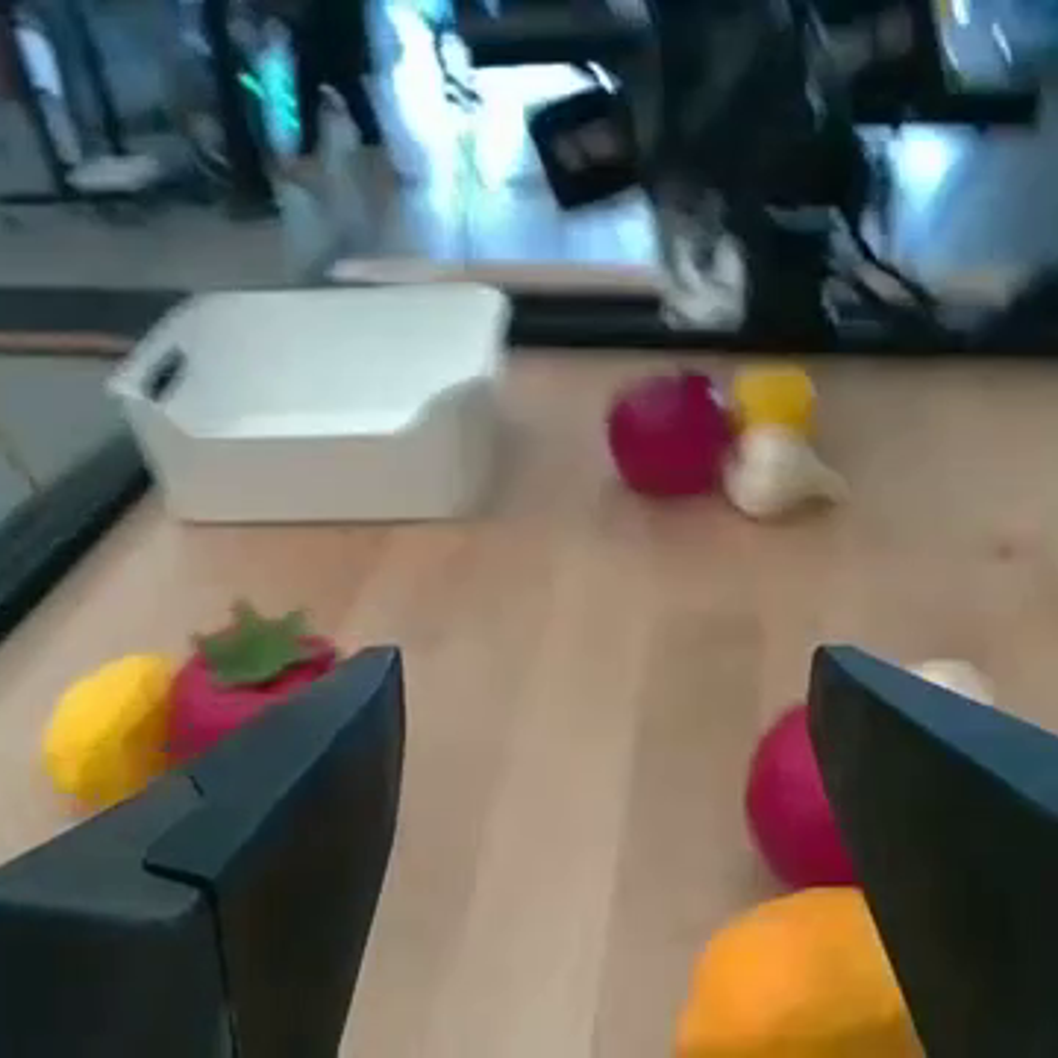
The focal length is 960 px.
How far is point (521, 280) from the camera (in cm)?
77.1
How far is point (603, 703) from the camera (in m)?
0.392
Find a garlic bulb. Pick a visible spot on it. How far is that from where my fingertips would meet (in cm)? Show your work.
Where the fingertips would meet: pixel (619, 705), depth ≈ 11.0 cm
Garlic bulb: pixel (780, 480), depth ≈ 48.2 cm
Forward = object depth − fingertip depth = 48.2 − 11.0 = 37.2 cm
Right of the fingertips ≈ 11.6 cm
Down from the fingertips ≈ -4.8 cm
Distance = √(forward² + right² + down²) = √(37.2² + 11.6² + (-4.8)²) = 39.3 cm
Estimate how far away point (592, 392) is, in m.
0.631
